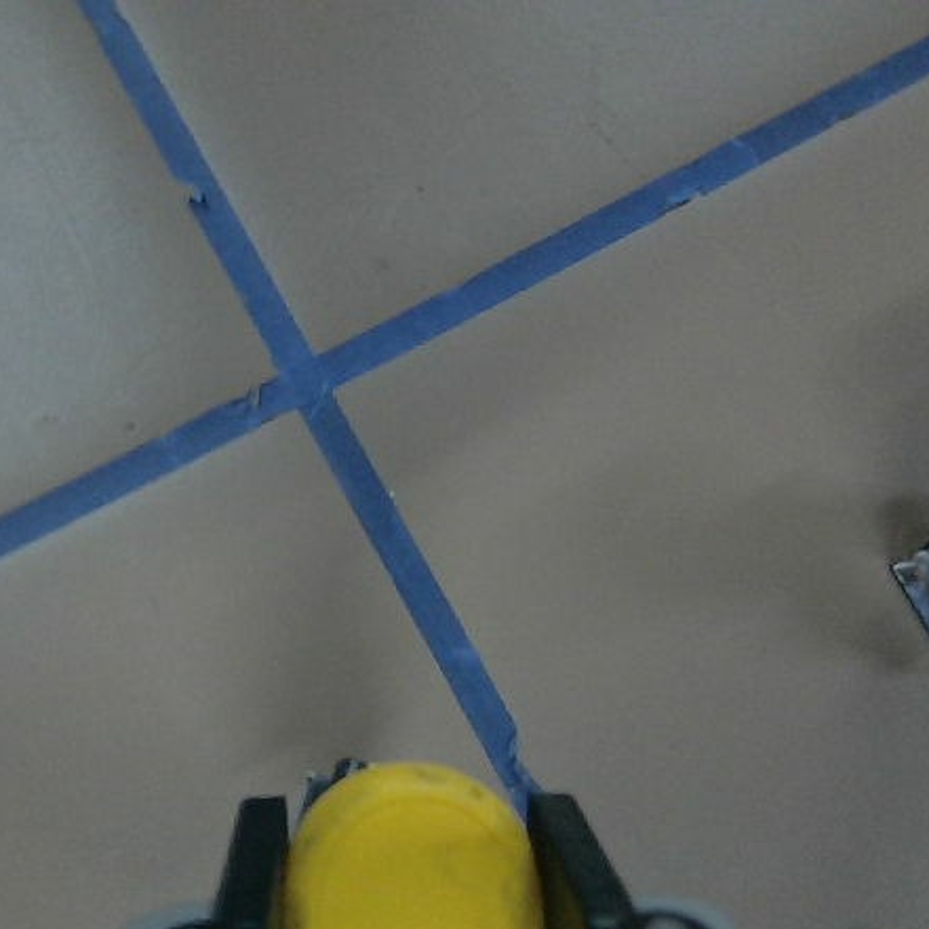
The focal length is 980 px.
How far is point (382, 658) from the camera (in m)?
0.249
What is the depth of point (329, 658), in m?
0.249
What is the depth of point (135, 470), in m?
0.254
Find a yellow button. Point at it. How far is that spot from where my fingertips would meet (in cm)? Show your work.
Where the fingertips would meet: at (405, 861), depth ≈ 16.0 cm
Yellow button: at (416, 915), depth ≈ 13.9 cm
Forward = object depth - fingertip depth = 13.9 - 16.0 = -2.1 cm
Right of the fingertips ≈ 0.0 cm
Down from the fingertips ≈ 0.0 cm
Straight-line distance = sqrt(forward^2 + right^2 + down^2) = sqrt((-2.1)^2 + 0.0^2 + 0.0^2) = 2.1 cm
